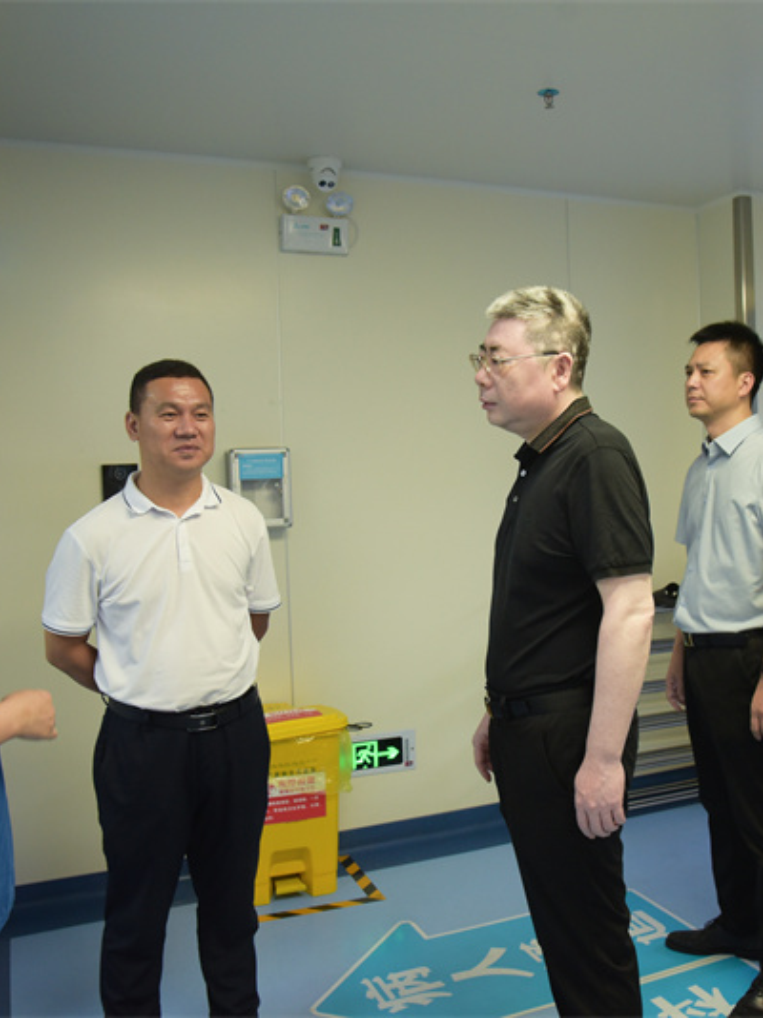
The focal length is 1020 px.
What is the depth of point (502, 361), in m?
1.802
